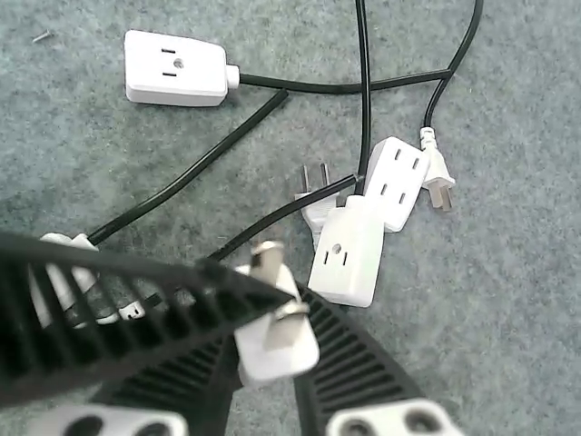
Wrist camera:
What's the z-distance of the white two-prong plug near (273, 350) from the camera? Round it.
0.09 meters
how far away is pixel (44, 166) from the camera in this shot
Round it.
0.20 meters
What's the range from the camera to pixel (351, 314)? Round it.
0.23 meters
